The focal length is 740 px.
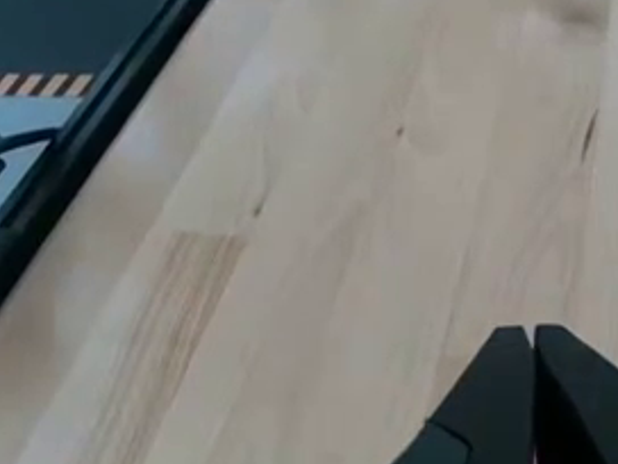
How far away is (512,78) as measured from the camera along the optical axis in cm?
35.5

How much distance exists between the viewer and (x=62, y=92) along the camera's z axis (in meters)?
1.886

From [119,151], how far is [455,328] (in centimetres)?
19.9

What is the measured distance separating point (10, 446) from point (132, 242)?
0.095 meters

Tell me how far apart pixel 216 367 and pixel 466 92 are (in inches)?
6.98

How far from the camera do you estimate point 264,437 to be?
0.865 feet

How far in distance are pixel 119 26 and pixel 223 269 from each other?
1855 mm

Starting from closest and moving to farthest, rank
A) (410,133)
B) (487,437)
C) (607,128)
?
(487,437) → (607,128) → (410,133)

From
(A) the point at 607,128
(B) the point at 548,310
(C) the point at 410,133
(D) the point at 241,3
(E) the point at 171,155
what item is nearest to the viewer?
(B) the point at 548,310

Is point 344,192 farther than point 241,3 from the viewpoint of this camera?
No

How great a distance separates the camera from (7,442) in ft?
0.950

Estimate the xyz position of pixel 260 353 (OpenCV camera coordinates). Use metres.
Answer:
(-0.017, 0.046, 0.287)

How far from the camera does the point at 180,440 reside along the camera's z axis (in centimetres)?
27.2

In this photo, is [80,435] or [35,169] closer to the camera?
[80,435]

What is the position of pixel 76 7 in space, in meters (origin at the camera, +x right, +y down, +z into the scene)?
(-0.612, -0.606, 2.139)

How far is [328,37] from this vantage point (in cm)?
40.9

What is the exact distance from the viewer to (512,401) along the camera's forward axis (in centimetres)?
7.5

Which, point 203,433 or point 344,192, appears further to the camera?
point 344,192

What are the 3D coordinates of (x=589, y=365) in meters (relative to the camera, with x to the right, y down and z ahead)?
(0.034, 0.016, 0.084)

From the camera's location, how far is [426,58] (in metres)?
0.380

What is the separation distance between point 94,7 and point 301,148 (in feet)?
6.352

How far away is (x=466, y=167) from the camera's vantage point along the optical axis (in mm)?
323

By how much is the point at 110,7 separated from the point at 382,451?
2049mm
